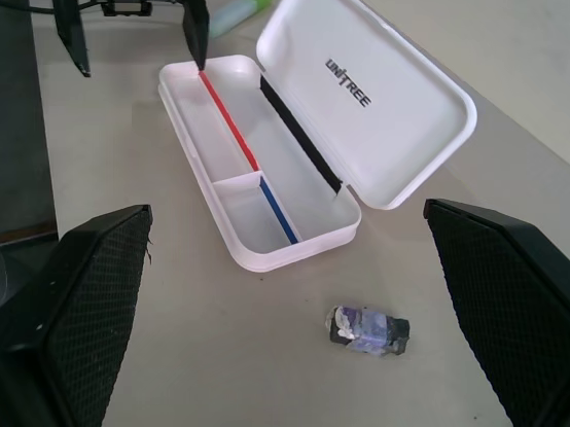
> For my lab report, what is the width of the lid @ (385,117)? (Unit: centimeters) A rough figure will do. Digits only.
9
